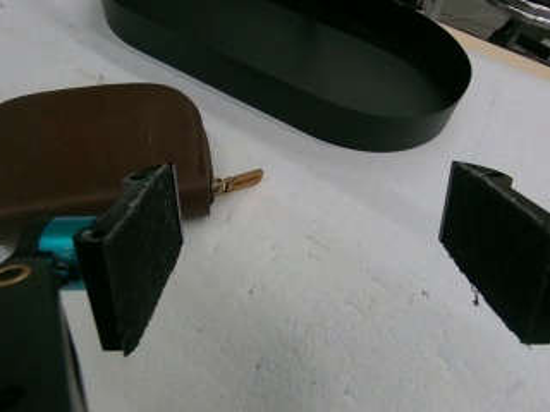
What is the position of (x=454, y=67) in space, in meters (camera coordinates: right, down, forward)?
(0.136, -0.105, 0.278)

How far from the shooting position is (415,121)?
22.3 cm

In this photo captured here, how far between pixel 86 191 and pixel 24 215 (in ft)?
0.081

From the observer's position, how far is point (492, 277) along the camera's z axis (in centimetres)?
8.8

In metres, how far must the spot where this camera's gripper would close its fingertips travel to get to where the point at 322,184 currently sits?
0.109

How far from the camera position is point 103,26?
28.8 cm

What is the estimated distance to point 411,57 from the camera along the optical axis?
0.309 m

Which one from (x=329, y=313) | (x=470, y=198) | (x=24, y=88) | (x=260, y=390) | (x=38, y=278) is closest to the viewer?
(x=38, y=278)

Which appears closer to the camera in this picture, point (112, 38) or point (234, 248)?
point (234, 248)

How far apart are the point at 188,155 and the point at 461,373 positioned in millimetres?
159

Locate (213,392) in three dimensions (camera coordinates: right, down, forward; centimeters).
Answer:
(-2.4, 7.4, 14.7)

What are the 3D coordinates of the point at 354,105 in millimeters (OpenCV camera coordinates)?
(57, -72, 267)

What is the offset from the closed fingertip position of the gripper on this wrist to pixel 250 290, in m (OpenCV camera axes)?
(-0.022, 0.033, 0.062)

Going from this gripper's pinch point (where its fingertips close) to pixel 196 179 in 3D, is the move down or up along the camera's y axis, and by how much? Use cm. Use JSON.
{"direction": "up", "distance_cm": 1.9}

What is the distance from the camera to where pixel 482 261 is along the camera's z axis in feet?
0.301

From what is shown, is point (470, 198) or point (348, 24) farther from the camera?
point (348, 24)

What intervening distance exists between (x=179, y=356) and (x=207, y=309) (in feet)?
0.073

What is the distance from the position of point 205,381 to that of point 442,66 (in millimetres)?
281

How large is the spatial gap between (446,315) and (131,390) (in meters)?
0.143

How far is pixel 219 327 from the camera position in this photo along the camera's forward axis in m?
0.162

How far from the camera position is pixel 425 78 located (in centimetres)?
29.7

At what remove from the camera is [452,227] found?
0.105m

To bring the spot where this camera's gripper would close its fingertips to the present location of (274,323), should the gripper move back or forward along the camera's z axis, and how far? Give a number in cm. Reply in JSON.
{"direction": "forward", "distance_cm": 5.4}

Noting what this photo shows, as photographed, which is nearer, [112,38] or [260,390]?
[260,390]

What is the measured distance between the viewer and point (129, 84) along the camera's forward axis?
207 mm

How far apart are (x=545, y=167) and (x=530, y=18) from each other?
74.0cm

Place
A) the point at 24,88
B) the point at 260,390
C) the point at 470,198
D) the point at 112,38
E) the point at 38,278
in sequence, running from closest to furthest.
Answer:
the point at 38,278 → the point at 470,198 → the point at 260,390 → the point at 24,88 → the point at 112,38
